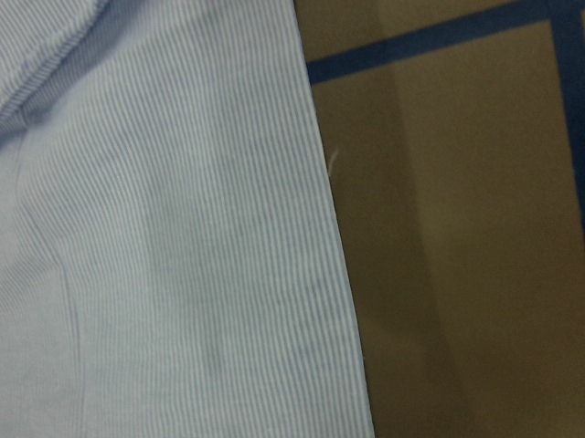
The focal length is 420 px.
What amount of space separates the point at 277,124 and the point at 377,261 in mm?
72

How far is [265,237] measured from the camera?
0.185 m

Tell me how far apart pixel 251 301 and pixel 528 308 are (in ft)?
0.371

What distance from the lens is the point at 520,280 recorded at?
0.541ft

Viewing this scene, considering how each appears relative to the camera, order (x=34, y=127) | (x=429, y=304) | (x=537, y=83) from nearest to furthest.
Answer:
(x=537, y=83) < (x=429, y=304) < (x=34, y=127)

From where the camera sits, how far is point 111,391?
0.220m

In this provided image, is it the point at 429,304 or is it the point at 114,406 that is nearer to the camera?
the point at 429,304

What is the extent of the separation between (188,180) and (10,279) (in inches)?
5.12

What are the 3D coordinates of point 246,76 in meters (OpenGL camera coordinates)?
(-0.020, 0.060, -0.180)

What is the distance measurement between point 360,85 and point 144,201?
0.367ft

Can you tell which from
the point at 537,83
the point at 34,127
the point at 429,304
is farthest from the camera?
the point at 34,127

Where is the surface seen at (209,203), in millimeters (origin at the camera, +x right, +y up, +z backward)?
(-38, 7, -193)

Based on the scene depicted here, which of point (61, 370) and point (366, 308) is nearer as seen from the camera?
point (366, 308)

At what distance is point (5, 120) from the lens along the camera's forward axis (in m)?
0.216

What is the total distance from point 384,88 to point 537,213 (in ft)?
0.252

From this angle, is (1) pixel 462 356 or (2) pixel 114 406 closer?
(1) pixel 462 356

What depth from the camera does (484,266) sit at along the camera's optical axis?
16.8 cm

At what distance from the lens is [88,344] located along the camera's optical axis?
0.732 ft

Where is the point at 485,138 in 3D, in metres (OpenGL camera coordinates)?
(0.074, 0.031, -0.164)

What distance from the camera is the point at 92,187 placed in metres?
0.204

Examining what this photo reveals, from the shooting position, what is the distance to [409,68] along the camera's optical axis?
16.9 cm

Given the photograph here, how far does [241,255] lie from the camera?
189mm

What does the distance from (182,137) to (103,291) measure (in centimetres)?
9.2
